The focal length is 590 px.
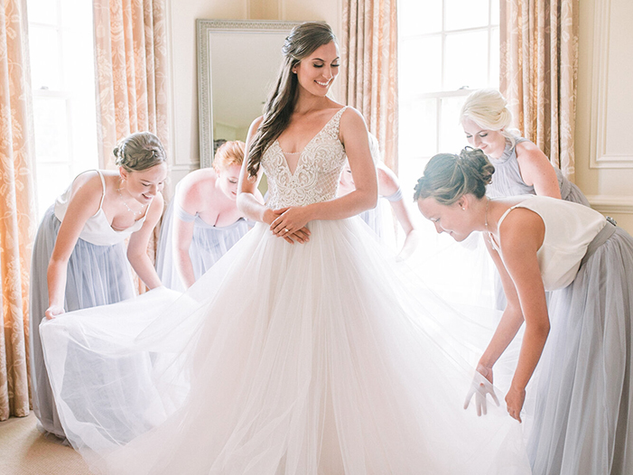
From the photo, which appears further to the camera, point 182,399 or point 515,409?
point 182,399

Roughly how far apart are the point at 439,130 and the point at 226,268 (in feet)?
7.98

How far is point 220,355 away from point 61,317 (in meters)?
0.81

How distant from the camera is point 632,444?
5.28ft

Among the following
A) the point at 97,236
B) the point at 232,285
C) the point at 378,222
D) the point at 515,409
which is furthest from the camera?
the point at 378,222

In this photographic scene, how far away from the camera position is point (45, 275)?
2.79m

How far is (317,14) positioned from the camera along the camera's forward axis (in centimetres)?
426

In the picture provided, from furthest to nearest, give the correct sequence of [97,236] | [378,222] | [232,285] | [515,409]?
[378,222] > [97,236] > [232,285] > [515,409]

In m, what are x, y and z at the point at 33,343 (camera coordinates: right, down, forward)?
(-1.35, 0.51, 2.80)

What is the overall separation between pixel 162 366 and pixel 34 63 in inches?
91.0

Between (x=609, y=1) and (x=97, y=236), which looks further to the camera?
(x=609, y=1)

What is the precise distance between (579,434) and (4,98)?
295 centimetres

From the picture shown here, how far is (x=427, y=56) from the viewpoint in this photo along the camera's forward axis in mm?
4144

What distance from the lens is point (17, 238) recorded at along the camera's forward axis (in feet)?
10.1

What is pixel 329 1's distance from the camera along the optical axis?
13.8 feet

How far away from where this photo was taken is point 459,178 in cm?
171

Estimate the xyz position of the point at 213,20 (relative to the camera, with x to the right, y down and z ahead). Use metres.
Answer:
(-0.72, -1.52, 4.11)

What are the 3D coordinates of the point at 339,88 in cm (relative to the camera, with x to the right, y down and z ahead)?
(17, -105, 414)

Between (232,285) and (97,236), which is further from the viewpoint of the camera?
(97,236)

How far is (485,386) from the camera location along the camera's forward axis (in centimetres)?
179

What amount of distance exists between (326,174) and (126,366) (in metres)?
1.14

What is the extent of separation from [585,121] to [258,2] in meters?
2.58

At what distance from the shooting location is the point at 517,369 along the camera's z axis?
166cm
